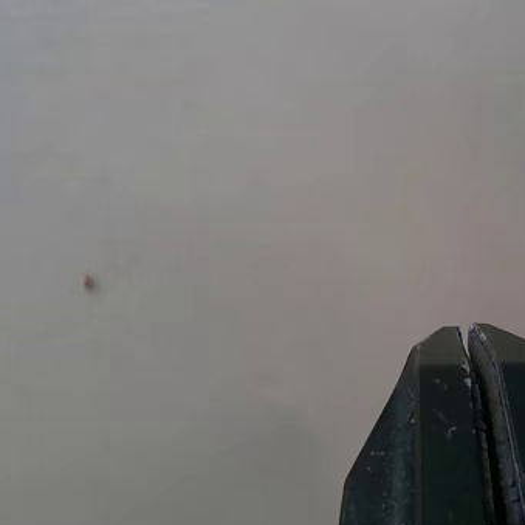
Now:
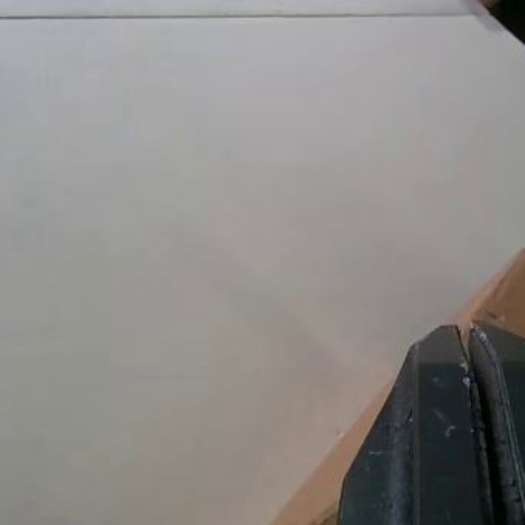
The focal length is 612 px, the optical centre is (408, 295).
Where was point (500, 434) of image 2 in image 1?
on the gripper
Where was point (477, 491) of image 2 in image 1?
on the gripper
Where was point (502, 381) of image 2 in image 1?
on the gripper
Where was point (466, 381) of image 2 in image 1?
on the gripper
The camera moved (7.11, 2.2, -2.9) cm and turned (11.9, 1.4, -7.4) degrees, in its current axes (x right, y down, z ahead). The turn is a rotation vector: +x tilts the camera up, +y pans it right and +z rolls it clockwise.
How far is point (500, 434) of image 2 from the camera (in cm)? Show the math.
Same point in image 1: it moves with the camera, so can't triangulate
Depth ≈ 6.7 cm
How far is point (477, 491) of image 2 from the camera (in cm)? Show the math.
Same point in image 1: it moves with the camera, so can't triangulate
Depth ≈ 5.9 cm
